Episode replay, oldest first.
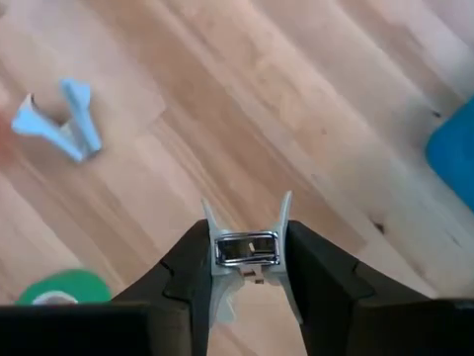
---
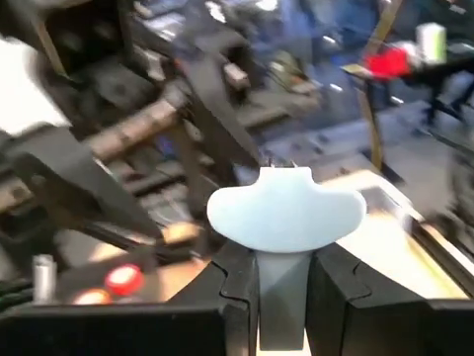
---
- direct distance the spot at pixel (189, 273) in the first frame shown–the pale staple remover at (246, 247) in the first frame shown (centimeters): 2.6
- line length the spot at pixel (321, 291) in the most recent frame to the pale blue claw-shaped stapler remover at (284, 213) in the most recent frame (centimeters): 2.0
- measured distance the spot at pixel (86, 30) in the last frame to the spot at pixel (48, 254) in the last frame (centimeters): 66.7
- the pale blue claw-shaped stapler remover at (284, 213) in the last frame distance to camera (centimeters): 8.0
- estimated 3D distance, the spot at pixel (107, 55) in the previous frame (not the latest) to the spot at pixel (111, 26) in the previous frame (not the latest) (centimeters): 2.2
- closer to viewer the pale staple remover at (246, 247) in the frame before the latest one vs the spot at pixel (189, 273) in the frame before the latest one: spot at pixel (189, 273) in the frame before the latest one
